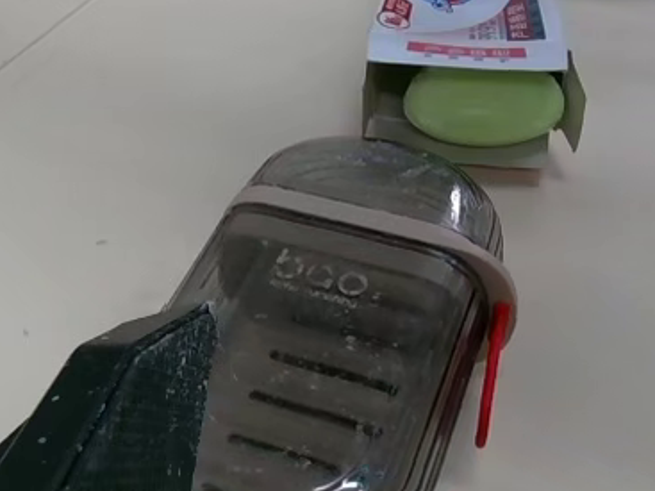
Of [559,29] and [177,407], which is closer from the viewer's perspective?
[177,407]

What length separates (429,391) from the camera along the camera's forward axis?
0.134m

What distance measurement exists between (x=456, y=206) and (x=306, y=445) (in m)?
0.066

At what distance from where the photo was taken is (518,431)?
139 millimetres

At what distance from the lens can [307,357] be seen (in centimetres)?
14.1

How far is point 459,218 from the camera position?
0.515 feet

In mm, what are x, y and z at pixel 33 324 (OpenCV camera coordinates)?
(-68, 18, 168)

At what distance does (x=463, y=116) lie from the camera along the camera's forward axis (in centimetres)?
20.9

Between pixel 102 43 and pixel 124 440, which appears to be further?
pixel 102 43

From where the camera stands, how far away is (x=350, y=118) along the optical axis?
229mm

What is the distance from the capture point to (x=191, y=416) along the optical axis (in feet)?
0.292

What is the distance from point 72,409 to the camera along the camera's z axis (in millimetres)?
69

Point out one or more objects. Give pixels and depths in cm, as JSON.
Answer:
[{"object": "green soap bar", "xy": [484, 104], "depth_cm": 20.7}]

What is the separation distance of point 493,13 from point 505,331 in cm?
11.8

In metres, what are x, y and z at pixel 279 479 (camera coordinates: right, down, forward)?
(-0.008, 0.040, 0.119)

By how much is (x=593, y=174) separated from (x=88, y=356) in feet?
0.554

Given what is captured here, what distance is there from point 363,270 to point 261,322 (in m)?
0.024

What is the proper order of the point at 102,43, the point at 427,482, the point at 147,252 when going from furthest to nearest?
the point at 102,43, the point at 147,252, the point at 427,482
